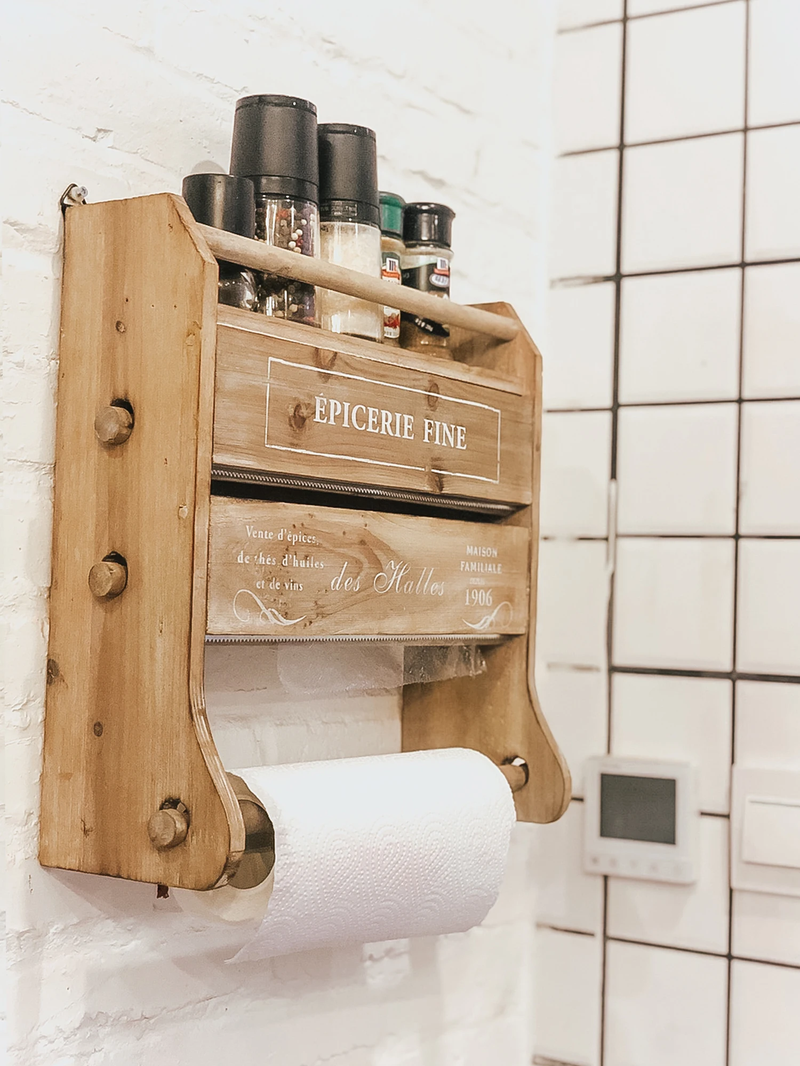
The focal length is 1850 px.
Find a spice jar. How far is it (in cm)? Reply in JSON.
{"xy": [281, 191], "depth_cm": 127.6}
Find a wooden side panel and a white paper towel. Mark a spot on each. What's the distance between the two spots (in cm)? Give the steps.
Wooden side panel: at (157, 536), depth ≈ 118.8 cm
White paper towel: at (373, 850), depth ≈ 127.0 cm
Difference across the image ≈ 25.6 cm
Depth difference = 127.0 − 118.8 = 8.2 cm
Total distance = √(difference across the image² + depth difference²) = √(25.6² + 8.2²) = 26.9 cm
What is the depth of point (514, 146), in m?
1.71
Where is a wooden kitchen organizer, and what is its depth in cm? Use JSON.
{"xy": [269, 530], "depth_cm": 122.7}
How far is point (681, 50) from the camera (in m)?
1.68
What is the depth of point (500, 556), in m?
1.44
